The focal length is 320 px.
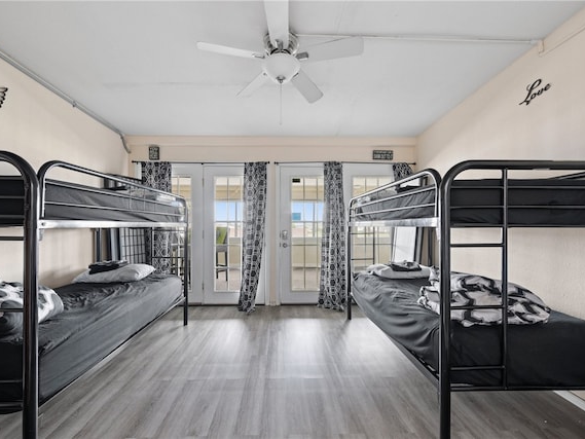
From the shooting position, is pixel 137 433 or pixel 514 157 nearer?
pixel 137 433

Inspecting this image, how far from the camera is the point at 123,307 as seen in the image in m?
2.30

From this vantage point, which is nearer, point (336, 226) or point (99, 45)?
point (99, 45)

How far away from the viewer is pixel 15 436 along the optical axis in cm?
170

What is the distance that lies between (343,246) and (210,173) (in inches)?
86.1

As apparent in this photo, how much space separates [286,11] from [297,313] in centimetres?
347

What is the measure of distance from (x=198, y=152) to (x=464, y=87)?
3.31 metres

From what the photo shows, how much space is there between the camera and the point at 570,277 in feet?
6.97

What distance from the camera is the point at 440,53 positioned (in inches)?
95.6

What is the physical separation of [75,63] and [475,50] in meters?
3.10

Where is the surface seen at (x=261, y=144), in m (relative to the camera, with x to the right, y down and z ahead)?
(-0.44, -1.07, 4.49)

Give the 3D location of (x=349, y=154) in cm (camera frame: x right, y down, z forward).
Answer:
(81, -93, 457)

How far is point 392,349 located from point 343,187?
2304 millimetres

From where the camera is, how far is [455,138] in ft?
11.5

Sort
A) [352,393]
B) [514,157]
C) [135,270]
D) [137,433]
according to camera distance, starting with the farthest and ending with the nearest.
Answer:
[135,270] → [514,157] → [352,393] → [137,433]

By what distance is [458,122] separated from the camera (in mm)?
3455

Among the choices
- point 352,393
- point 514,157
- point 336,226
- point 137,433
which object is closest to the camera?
point 137,433

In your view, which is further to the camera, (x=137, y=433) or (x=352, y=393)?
(x=352, y=393)

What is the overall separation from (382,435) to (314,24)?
2507 millimetres

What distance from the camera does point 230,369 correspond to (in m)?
2.57

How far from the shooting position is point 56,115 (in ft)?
9.71

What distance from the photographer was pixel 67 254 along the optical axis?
3242mm

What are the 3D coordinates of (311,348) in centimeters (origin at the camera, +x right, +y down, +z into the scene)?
(17, 123, 303)
